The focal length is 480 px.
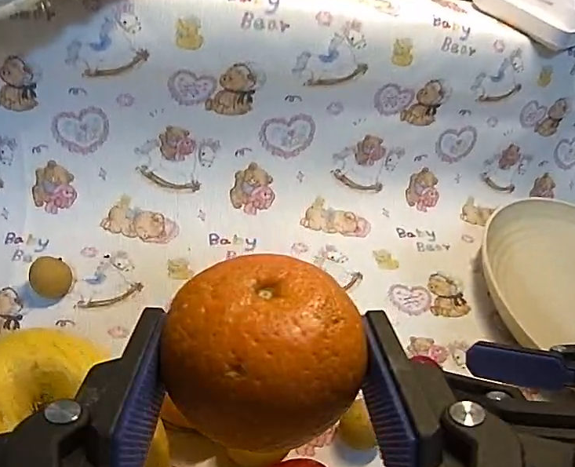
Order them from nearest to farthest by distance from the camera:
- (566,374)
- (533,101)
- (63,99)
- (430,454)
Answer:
(430,454)
(566,374)
(63,99)
(533,101)

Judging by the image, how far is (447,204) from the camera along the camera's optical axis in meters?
0.37

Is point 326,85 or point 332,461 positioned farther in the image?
point 326,85

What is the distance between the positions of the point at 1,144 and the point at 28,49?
0.07 metres

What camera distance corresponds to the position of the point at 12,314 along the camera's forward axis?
229 millimetres

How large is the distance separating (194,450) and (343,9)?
0.25m

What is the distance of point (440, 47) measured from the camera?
0.29 metres

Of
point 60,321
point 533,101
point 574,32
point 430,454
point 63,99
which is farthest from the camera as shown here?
point 533,101

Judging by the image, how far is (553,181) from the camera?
1.280ft

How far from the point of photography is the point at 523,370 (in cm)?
20.4

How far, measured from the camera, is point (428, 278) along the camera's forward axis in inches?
12.10

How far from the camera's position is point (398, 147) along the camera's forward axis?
0.34m

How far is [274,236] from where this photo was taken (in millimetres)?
314

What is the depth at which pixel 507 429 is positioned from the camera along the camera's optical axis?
0.07 meters

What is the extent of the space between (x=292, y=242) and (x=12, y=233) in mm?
183

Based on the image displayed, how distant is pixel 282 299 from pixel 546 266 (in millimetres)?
290

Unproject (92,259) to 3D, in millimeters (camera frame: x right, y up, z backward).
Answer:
(-116, -17, -272)

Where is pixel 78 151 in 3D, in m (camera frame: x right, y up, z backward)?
(-0.132, 0.050, -0.280)

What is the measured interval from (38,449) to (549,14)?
0.38 metres

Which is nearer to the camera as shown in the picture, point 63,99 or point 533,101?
point 63,99

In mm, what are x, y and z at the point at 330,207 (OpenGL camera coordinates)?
(30, 18, -339)

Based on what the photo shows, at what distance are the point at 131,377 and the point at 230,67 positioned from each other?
0.707 feet
